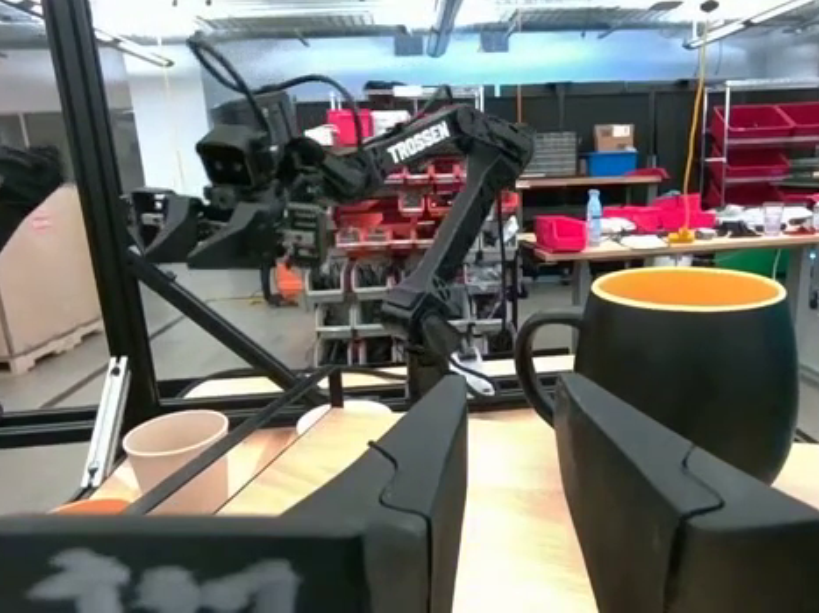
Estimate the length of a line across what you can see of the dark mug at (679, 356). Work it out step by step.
Physical size ~ 12.7 cm
Opposite edges: (531, 316), (797, 388)
Apparent size = sqrt((797 - 531)**2 + (388 - 316)**2) = 276 px
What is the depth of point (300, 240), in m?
0.51
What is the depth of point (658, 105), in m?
4.69
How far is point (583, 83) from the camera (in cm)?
469.2
